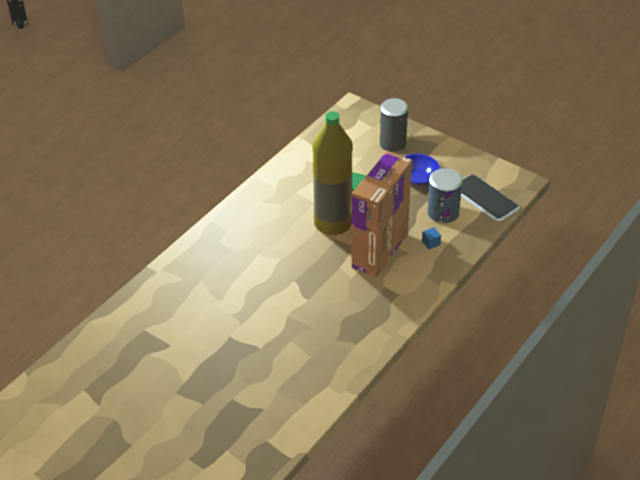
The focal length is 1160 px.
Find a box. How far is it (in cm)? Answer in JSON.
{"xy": [380, 213], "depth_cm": 242.4}
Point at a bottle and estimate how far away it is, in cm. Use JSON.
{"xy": [332, 177], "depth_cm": 252.1}
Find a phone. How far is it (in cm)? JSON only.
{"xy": [487, 198], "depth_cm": 271.4}
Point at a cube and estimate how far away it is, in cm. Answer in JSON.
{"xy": [431, 238], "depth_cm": 258.9}
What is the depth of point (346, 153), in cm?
248.9
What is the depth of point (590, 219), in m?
3.98
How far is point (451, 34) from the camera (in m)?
4.78
